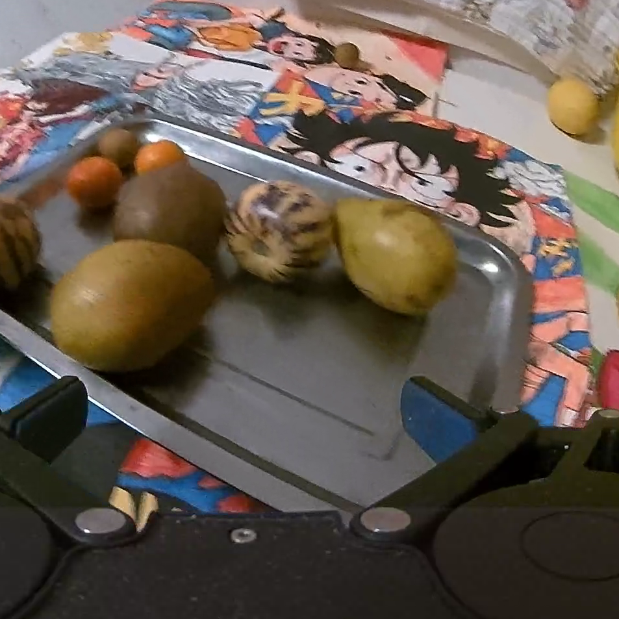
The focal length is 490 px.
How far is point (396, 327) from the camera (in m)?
0.235
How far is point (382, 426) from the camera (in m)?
0.197
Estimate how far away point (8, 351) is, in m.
0.213
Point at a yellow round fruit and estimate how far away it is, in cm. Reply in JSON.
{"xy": [571, 99], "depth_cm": 38.2}
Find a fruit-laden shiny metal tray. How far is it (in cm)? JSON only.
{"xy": [283, 398], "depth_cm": 20.6}
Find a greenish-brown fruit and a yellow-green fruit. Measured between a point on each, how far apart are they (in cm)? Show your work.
Greenish-brown fruit: at (175, 204), depth ≈ 22.9 cm
Yellow-green fruit: at (399, 254), depth ≈ 21.1 cm
Difference across the image ≈ 10.5 cm
Depth difference = 22.9 - 21.1 = 1.8 cm
Total distance = √(difference across the image² + depth difference²) = √(10.5² + 1.8²) = 10.7 cm
